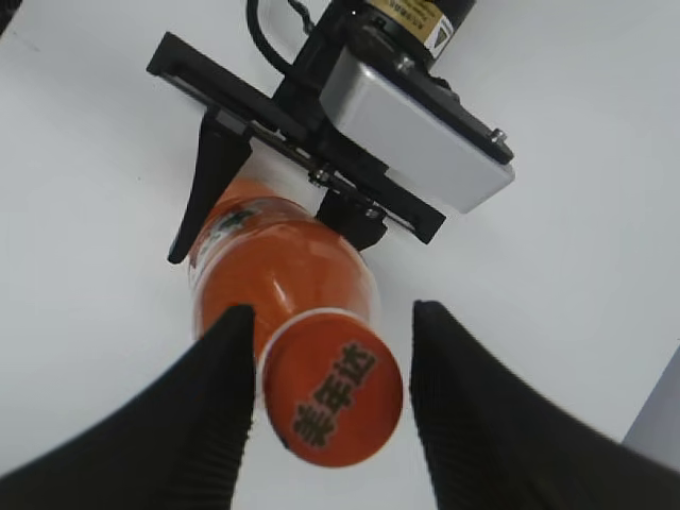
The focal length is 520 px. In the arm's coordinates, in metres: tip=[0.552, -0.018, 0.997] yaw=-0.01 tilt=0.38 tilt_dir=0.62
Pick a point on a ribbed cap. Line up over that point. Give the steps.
Ribbed cap: at (332, 401)
Going straight down, the gripper lands at: (337, 346)
Error right in the picture: about -0.007 m
Error up in the picture: about -0.003 m
Picture right, in the arm's axes = (cos(yaw), sin(yaw)) = (cos(-0.01), sin(-0.01)) = (1.000, -0.010)
Picture up, in the arm's axes = (-sin(yaw), cos(yaw)) = (0.010, 1.000)
Move = error right * picture right + error up * picture up = -0.007 * (1.000, -0.010) + (-0.003) * (0.010, 1.000) = (-0.007, -0.003) m
Target = tip + move = (0.552, -0.018) + (-0.007, -0.003) = (0.545, -0.021) m
Distance to move = sqrt((-0.007)^2 + (-0.003)^2) = 0.008 m
Lined up before the move (within 0.02 m)? 0.008 < 0.02, so yes
